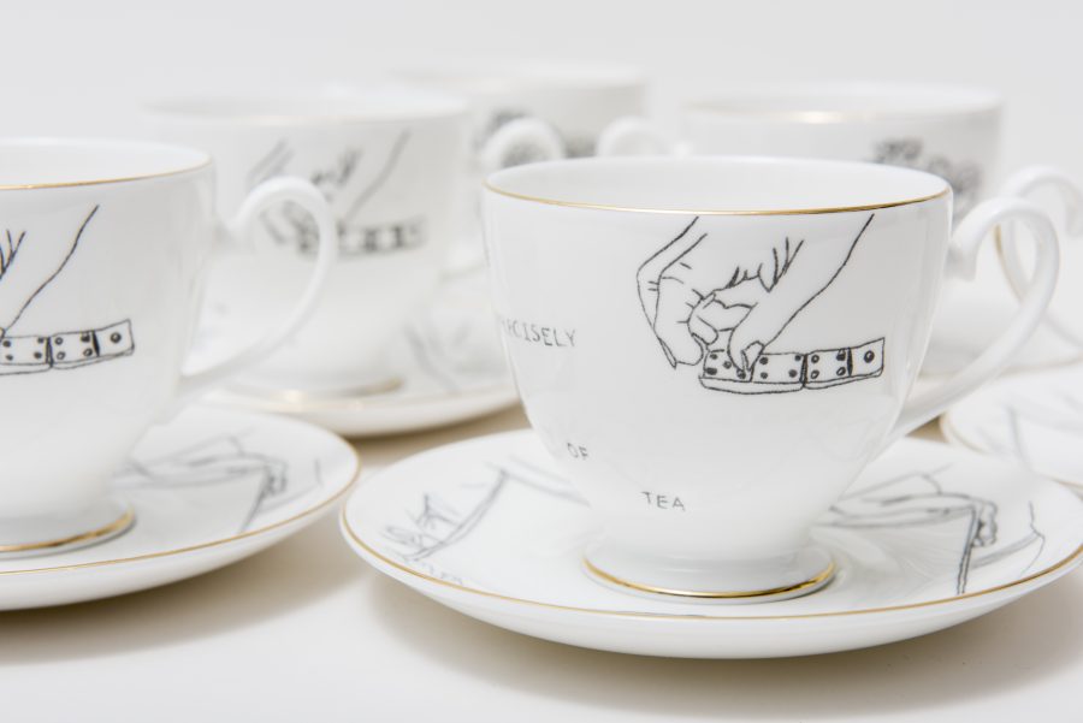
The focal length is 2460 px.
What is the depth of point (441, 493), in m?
0.517
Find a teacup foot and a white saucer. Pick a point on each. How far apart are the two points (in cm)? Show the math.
Teacup foot: pixel (716, 579), depth ≈ 47.2 cm
White saucer: pixel (416, 357), depth ≈ 65.2 cm
Difference in the image plane ≈ 7.9 cm
Depth difference = 65.2 − 47.2 = 18.0 cm
Total distance = √(difference in the image plane² + depth difference²) = √(7.9² + 18.0²) = 19.7 cm
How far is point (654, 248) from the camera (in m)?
0.440
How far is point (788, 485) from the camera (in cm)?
45.9
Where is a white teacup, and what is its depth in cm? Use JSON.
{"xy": [731, 344], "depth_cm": 44.3}
